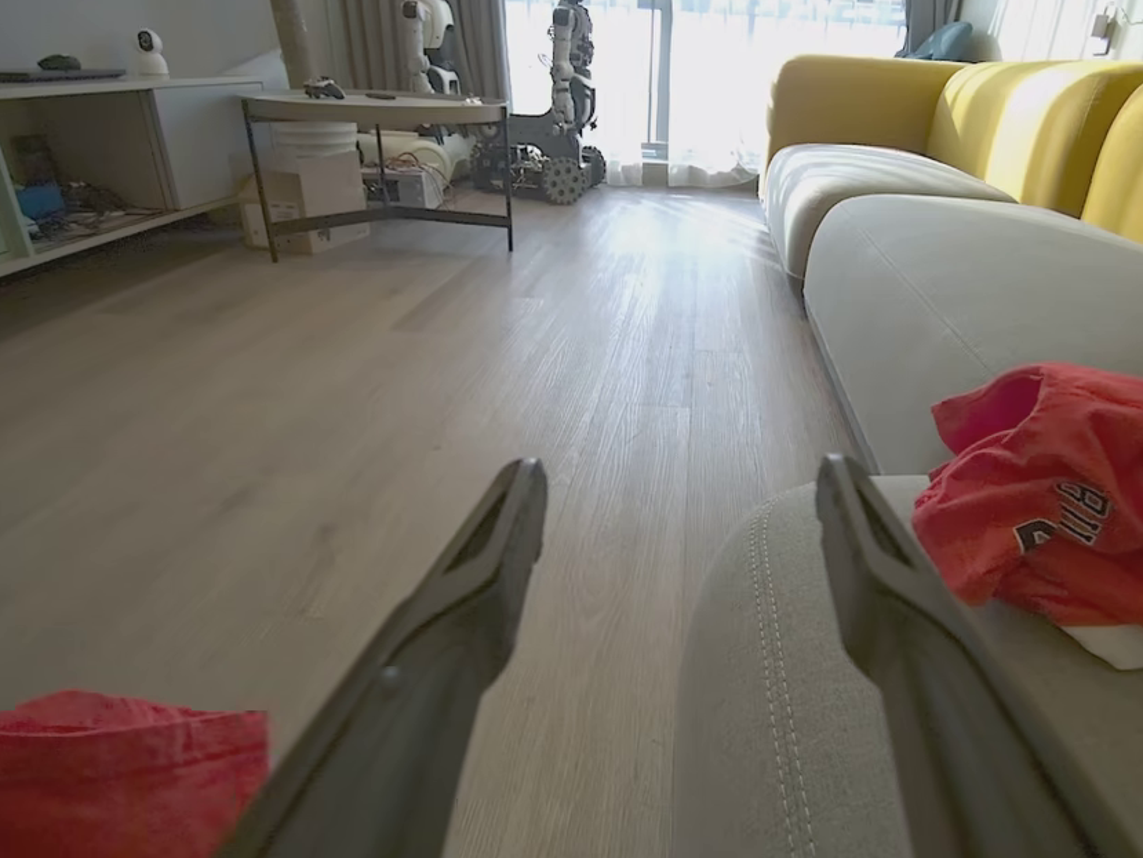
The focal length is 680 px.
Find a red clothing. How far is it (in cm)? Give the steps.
Position in the image: (1096, 515)
Edge pixels: (1077, 625), (1136, 378)
Size in pixels = sqrt((1136 - 1077)^2 + (625 - 378)^2) = 254 px
True size ≈ 10.6 cm
Depth = focal length * true size / size in pixels = 680 * 10.6 / 254 = 28.4 cm
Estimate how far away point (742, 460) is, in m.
1.167
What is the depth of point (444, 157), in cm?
311.8
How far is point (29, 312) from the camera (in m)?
1.684
